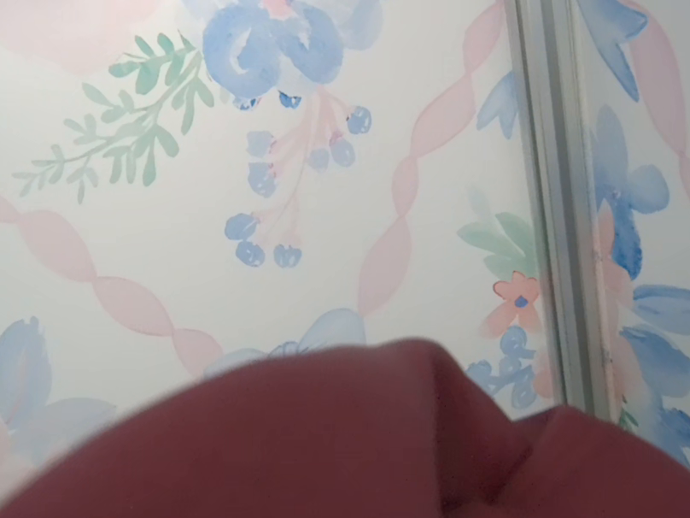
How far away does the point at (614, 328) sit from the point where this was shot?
Estimated at 0.470 m.
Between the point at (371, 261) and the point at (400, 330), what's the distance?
I'd say 0.064 m.
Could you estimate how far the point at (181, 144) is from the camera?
Approximately 0.440 m.
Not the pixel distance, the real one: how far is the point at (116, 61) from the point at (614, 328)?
0.430 m
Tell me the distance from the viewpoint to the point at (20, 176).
Estimated at 0.426 m.
